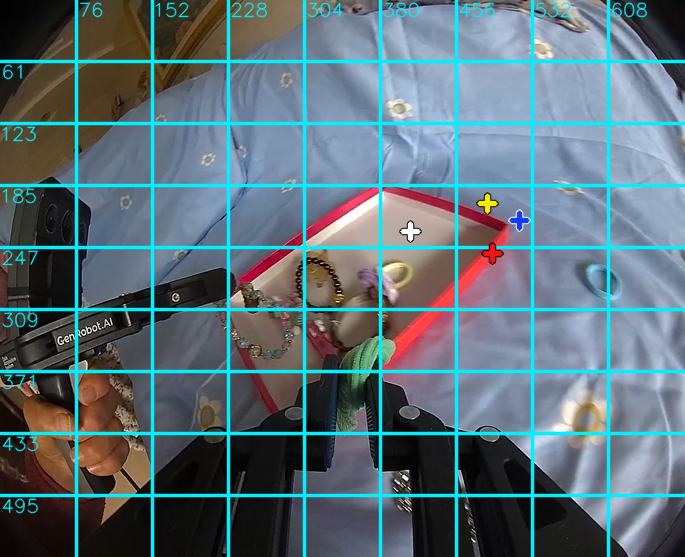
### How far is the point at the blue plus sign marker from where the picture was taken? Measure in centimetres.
The point at the blue plus sign marker sits about 25 centimetres away.

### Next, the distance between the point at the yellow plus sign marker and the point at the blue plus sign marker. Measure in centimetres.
Close to 5 centimetres.

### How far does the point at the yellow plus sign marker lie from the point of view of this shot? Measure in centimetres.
Close to 29 centimetres.

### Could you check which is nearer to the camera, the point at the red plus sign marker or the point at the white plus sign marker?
The nearer one is the point at the red plus sign marker.

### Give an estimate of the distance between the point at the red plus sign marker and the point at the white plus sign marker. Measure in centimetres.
About 11 centimetres apart.

